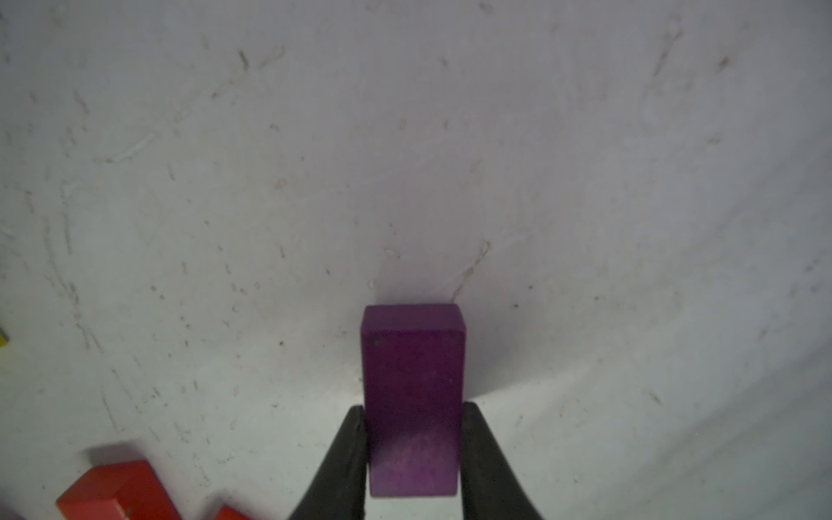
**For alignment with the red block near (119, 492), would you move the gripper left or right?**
left

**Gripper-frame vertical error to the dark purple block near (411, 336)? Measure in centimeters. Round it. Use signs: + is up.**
3

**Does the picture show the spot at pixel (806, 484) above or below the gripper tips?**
below

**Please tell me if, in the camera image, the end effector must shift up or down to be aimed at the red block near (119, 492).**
down

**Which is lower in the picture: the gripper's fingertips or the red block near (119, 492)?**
the red block near (119, 492)

